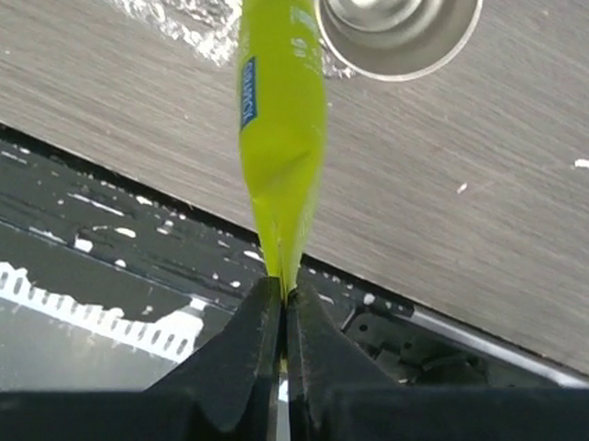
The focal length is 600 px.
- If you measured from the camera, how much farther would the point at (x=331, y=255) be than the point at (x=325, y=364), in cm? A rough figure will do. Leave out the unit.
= 36
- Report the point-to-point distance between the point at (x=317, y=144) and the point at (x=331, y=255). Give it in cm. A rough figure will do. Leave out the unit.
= 30
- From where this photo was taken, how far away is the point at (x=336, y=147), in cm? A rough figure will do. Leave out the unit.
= 40
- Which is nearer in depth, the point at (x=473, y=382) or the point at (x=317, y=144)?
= point at (x=317, y=144)
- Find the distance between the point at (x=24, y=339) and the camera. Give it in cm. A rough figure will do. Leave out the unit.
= 47
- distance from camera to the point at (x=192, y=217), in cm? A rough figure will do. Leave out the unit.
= 43
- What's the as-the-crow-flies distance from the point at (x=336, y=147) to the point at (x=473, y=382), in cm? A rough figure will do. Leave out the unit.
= 21
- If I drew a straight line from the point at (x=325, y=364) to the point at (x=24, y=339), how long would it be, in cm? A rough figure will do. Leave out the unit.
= 45
